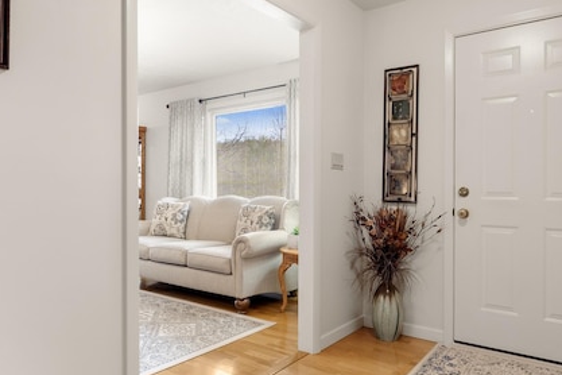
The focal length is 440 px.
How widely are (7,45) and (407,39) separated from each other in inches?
99.5

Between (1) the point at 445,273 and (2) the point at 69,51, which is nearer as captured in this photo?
(2) the point at 69,51

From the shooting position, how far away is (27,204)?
4.88ft

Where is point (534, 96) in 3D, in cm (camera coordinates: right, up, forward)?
(155, 56, 260)

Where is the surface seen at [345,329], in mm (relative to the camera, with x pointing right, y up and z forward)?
(468, -1010, 3180)

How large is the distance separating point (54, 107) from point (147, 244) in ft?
11.3

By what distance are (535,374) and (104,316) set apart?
229 centimetres

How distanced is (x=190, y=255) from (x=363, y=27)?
8.43 feet

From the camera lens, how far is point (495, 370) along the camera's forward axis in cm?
253

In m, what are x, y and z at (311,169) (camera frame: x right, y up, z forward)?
(0.21, 0.12, 2.87)

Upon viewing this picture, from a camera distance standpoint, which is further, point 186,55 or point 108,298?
point 186,55

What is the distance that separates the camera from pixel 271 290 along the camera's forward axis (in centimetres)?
416

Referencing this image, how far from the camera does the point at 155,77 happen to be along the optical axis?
564 cm

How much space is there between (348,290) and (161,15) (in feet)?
8.60

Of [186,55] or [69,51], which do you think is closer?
[69,51]

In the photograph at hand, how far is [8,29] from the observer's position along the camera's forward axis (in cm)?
142

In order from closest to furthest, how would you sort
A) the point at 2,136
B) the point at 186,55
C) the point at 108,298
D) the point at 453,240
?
the point at 2,136
the point at 108,298
the point at 453,240
the point at 186,55

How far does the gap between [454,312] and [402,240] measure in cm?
59

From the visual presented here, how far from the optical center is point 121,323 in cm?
176

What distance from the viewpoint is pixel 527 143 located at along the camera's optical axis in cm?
263

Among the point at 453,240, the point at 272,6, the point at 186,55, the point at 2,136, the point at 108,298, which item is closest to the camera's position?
the point at 2,136

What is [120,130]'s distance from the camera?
1742 millimetres

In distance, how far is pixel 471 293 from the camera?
9.50 ft
